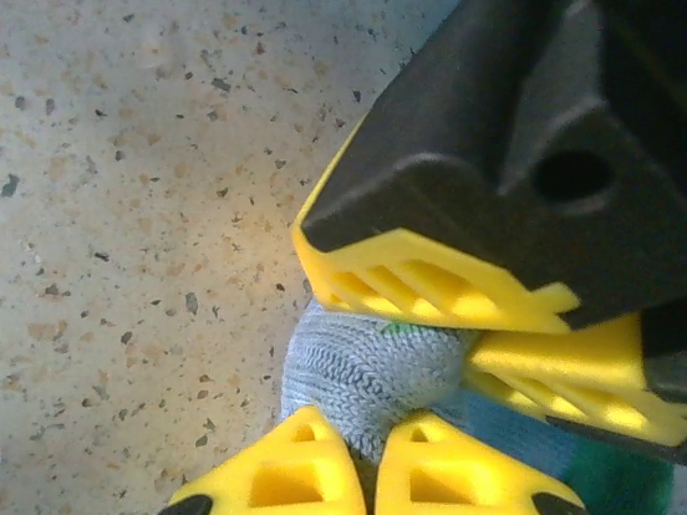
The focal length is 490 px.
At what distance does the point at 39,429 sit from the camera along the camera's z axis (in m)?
0.090

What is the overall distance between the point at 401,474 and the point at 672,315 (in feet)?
0.133

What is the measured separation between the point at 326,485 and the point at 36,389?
57mm

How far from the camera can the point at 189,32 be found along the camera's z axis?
0.104 metres

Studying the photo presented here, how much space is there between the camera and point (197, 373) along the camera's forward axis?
0.104 metres

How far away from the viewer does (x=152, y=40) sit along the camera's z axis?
10.0cm

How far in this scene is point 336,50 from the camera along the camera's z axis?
0.122m

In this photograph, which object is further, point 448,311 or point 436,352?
point 436,352

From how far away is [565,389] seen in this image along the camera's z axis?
0.215 feet

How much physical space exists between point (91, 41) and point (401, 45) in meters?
0.076

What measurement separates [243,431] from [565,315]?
0.083m

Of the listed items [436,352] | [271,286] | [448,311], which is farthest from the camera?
[271,286]

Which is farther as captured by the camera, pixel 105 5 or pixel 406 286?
pixel 105 5

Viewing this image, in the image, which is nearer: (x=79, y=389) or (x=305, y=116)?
(x=79, y=389)

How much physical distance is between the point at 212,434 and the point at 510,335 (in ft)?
0.220

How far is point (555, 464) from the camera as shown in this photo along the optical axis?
0.471ft

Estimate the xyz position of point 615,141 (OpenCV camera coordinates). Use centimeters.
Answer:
(2.0, -0.8, 3.4)

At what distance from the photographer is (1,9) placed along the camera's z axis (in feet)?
0.287

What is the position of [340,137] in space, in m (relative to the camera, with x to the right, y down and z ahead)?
(-0.001, -0.030, 0.122)

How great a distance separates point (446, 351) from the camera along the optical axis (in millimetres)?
82

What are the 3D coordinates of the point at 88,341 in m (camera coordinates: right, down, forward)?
(-0.048, 0.016, 0.094)

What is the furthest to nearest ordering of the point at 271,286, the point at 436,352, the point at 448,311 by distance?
the point at 271,286 → the point at 436,352 → the point at 448,311
